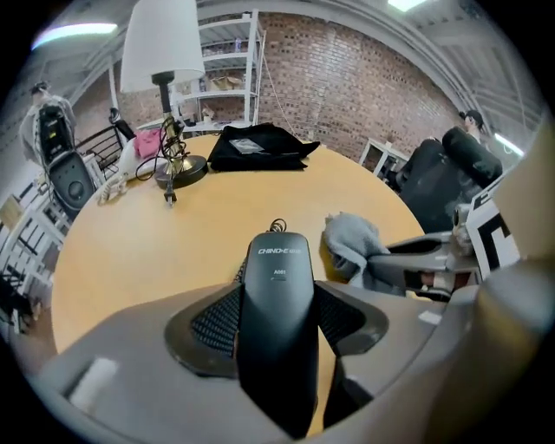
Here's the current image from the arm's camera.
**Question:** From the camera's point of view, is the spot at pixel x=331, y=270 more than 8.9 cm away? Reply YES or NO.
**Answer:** YES

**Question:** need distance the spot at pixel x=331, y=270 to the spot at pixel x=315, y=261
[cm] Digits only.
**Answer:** 2.5

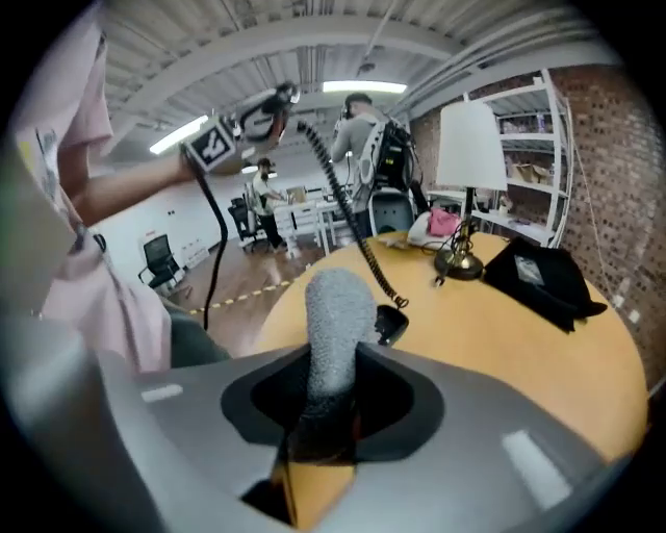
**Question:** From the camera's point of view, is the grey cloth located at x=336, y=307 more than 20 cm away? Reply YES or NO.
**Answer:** NO

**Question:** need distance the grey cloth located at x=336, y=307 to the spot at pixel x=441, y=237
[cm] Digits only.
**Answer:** 51.2

